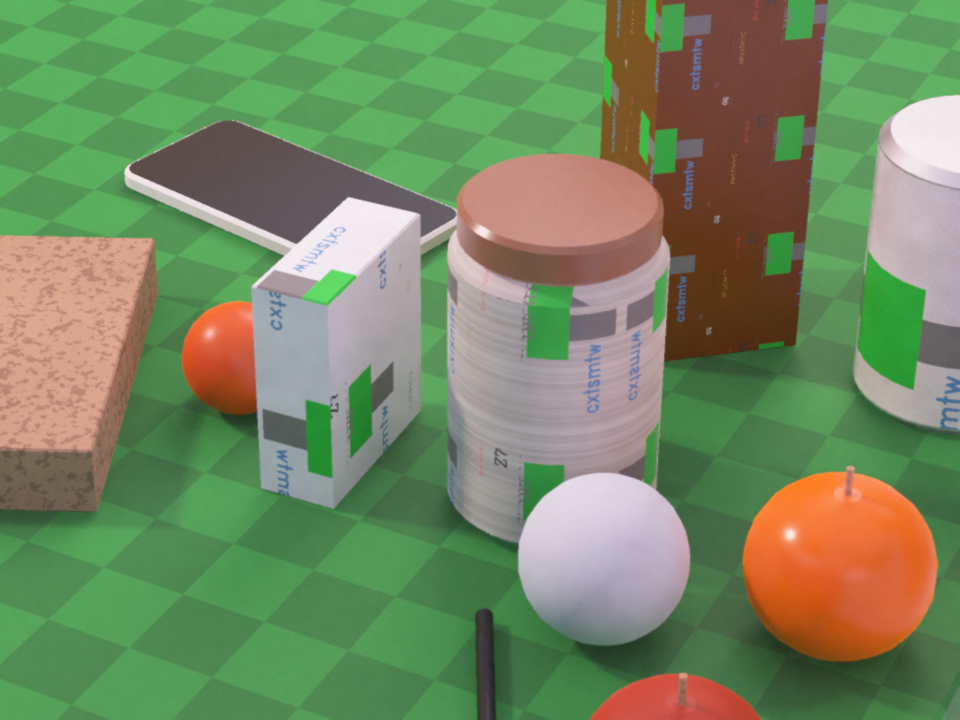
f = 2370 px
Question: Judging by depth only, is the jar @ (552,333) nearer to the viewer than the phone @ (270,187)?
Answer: yes

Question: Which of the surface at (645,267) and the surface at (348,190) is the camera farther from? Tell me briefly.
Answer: The surface at (348,190), it's more distant.

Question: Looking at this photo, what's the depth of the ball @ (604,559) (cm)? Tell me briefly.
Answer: 75.3 cm.

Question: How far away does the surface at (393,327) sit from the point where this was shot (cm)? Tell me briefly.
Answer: I'd estimate 86.2 cm.

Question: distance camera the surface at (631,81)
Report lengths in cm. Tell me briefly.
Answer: Roughly 90.4 cm.

